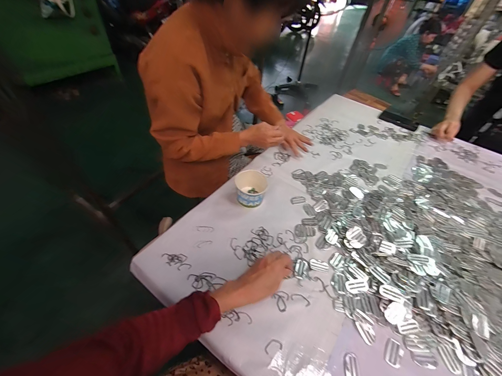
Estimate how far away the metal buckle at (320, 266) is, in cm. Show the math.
Opposite edges: (309, 263), (329, 268)
Physical size: about 4.9 cm
Size in the image = sqrt((329 - 309)^2 + (268 - 263)^2) = 21 px
Focal length: about 220 px
Distance from the camera = focal length * physical size / size in the image = 220 * 4.9 / 21 = 51.3 cm
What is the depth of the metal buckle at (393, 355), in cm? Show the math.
Opposite edges: (396, 340), (390, 365)
Physical size: about 5.0 cm
Size in the image = sqrt((396 - 390)^2 + (365 - 340)^2) = 26 px
Distance from the camera = focal length * physical size / size in the image = 220 * 5.0 / 26 = 42.3 cm
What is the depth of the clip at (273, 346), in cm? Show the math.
Opposite edges: (264, 347), (282, 347)
Physical size: about 3.5 cm
Size in the image = 282 - 264 = 18 px
Distance from the camera = focal length * physical size / size in the image = 220 * 3.5 / 18 = 42.8 cm
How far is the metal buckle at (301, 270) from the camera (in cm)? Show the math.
Opposite edges: (301, 258), (301, 279)
Physical size: about 5.0 cm
Size in the image = 279 - 258 = 21 px
Distance from the camera = focal length * physical size / size in the image = 220 * 5.0 / 21 = 52.4 cm
